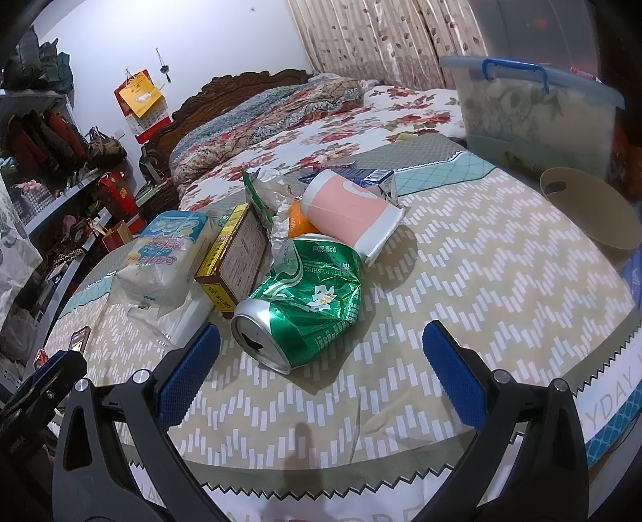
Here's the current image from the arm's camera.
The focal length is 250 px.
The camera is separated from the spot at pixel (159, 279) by 153 mm.
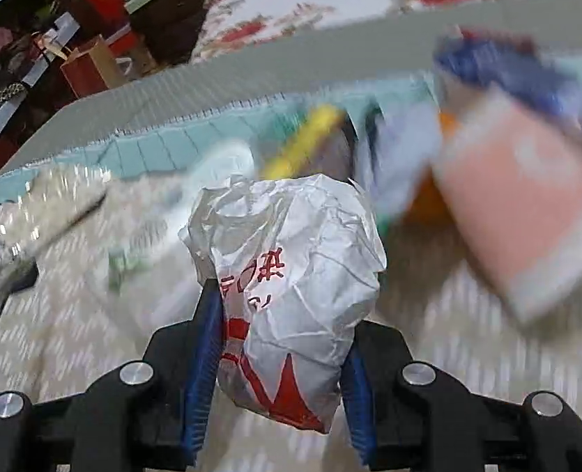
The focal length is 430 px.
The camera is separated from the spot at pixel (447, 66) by 252 mm.
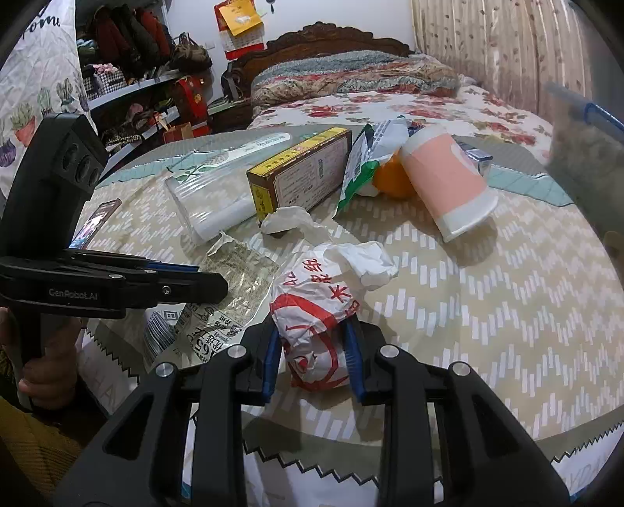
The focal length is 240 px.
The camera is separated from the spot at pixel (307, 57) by 1678 mm.
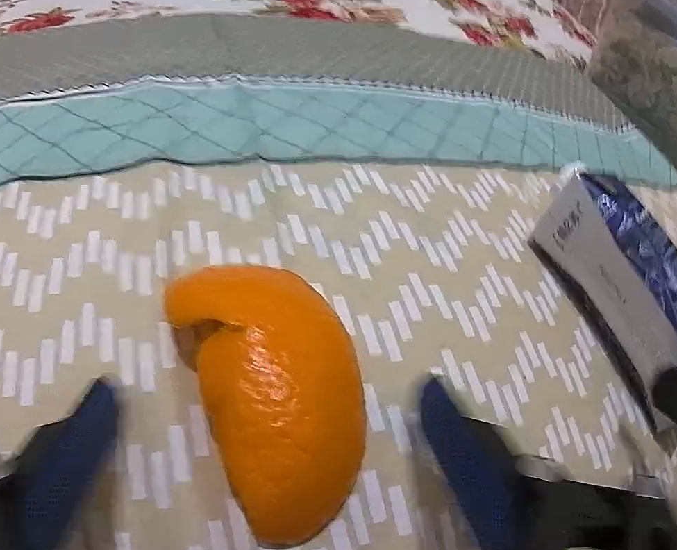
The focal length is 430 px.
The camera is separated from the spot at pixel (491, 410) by 145 mm.
